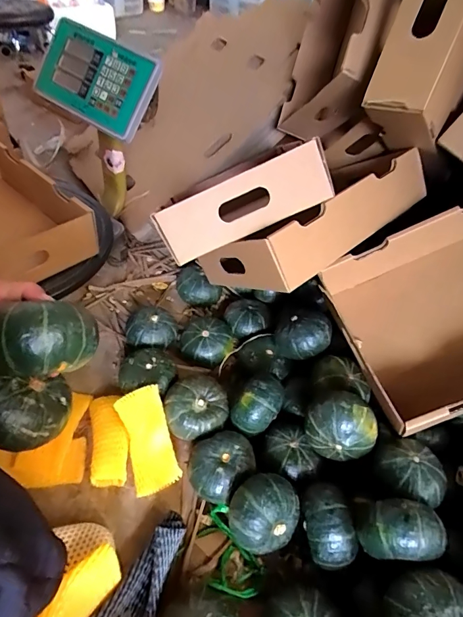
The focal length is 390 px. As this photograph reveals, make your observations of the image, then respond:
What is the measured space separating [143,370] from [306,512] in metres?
0.314

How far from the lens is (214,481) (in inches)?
20.48

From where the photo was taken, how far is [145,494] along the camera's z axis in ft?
1.806

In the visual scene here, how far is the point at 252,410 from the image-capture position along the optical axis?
0.566 meters

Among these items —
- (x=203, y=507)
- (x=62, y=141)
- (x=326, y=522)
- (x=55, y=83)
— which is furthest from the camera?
(x=62, y=141)

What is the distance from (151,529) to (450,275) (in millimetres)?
627

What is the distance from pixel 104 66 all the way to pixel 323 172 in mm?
479

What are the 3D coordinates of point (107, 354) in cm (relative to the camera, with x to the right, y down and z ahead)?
(-22.4, 8.4, 71.2)

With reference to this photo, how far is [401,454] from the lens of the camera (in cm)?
49.8

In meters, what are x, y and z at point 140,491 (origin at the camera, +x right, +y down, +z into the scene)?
(-0.128, 0.256, 0.551)

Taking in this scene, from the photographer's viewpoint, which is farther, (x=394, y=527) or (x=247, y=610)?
(x=247, y=610)

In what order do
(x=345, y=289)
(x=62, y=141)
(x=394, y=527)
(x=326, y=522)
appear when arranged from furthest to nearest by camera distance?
(x=62, y=141) → (x=345, y=289) → (x=326, y=522) → (x=394, y=527)

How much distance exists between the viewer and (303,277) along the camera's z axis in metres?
0.567

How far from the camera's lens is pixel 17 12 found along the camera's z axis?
143.1 cm

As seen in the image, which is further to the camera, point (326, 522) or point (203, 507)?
point (203, 507)

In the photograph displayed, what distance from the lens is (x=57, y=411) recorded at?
1.240ft

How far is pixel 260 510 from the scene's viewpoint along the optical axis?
469 mm

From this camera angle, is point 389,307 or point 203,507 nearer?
point 203,507

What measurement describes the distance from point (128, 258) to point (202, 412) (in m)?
0.458

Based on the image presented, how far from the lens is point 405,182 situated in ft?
1.996

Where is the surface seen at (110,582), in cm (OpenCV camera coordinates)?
(-14.0, 31.5, 45.3)

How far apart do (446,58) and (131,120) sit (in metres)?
0.507

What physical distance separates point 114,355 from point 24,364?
393 millimetres
